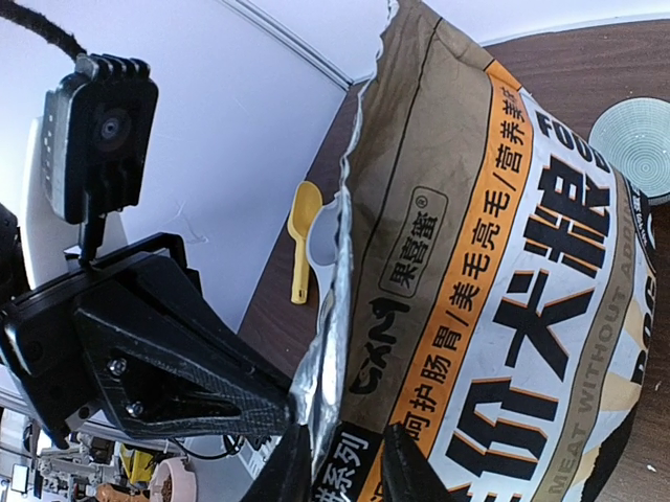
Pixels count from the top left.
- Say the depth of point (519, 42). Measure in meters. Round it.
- Close to 0.45 m.
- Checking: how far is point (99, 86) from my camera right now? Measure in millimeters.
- Roughly 83 mm from the viewpoint.
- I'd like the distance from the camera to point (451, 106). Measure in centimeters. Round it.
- Roughly 13 cm from the viewpoint.
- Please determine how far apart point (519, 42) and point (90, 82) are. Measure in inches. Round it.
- They're about 23 in apart.
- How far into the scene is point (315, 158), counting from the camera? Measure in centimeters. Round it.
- Depth: 82 cm.
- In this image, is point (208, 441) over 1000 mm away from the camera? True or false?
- false
